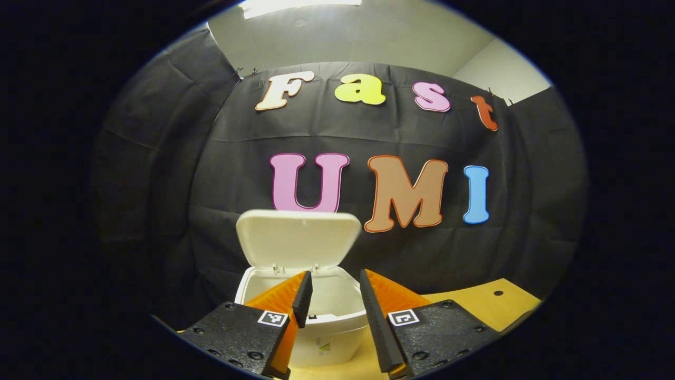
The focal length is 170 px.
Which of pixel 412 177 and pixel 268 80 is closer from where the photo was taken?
pixel 412 177

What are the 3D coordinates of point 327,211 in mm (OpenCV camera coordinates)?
(-37, 78, 582)

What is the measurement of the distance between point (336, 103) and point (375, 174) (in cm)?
38.9

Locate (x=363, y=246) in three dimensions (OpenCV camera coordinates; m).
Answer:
(0.094, 0.226, 0.570)

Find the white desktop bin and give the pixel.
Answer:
(316, 326)

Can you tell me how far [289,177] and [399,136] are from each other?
452mm

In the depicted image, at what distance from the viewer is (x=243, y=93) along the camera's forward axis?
676mm

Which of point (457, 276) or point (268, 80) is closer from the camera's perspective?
point (457, 276)

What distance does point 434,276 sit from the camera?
0.520 metres

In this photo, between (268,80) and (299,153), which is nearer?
(299,153)

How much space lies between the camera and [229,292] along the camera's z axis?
1.852ft

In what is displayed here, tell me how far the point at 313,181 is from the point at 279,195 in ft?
0.476

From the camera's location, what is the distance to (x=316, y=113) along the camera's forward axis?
61.4 cm

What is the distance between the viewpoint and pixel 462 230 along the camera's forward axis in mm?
503

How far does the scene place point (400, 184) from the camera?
536mm

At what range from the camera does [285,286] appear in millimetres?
102

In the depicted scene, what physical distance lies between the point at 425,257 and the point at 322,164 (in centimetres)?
55.9

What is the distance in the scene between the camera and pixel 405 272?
548mm
